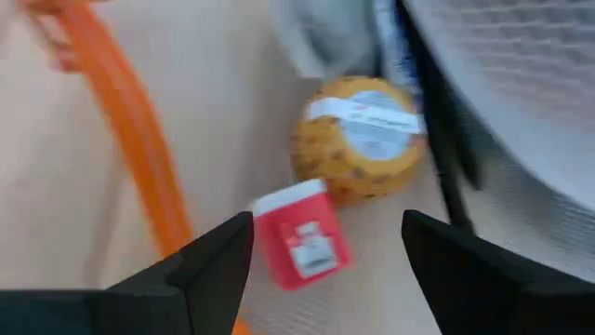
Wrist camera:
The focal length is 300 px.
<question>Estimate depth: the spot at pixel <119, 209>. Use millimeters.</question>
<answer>134</answer>
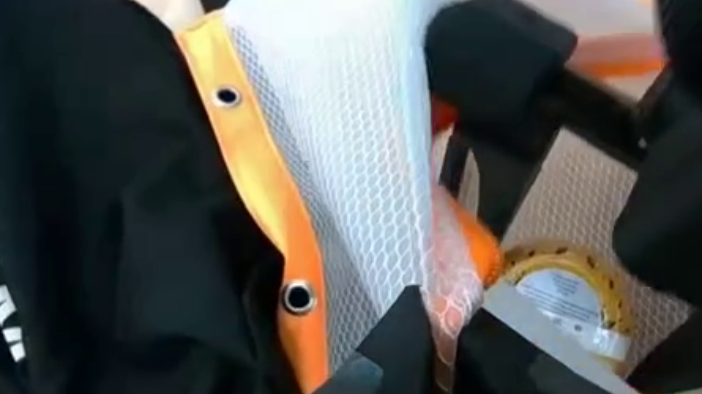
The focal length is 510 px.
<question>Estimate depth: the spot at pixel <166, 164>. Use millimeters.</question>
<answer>238</answer>
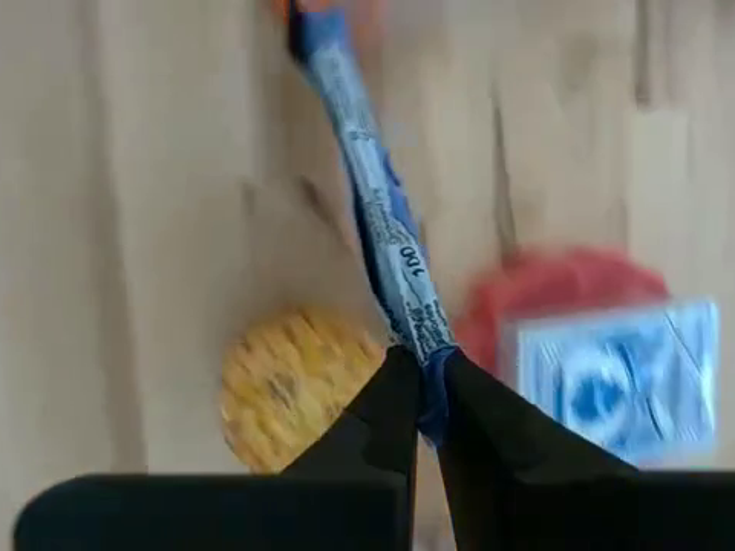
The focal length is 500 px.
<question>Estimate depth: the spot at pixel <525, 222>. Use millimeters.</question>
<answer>221</answer>
